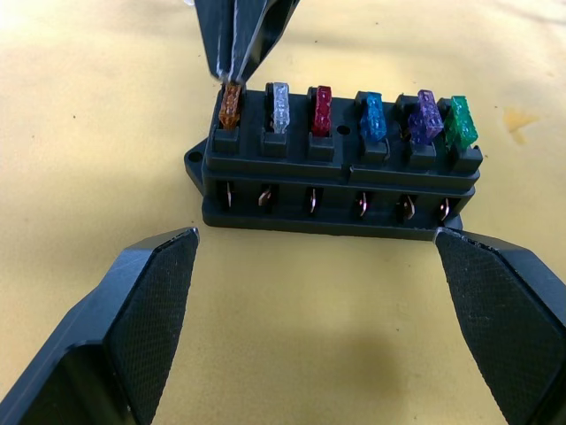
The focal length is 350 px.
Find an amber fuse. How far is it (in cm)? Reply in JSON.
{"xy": [231, 106], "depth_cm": 11.7}
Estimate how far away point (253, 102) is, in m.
0.129
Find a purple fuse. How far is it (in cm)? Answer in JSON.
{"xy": [424, 119], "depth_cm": 11.9}
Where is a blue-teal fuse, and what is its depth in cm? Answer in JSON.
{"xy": [370, 116], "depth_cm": 12.0}
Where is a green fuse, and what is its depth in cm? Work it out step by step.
Position in the image: (457, 124)
Edge pixels: (459, 95), (462, 150)
Span in the image = √((462 - 459)² + (150 - 95)²) = 55 px
True span ≈ 2.0 cm
Distance = focal length × true span / span in the image = 350 × 2.0 / 55 = 12.7 cm
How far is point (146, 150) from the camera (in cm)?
14.7
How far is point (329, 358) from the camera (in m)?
0.108
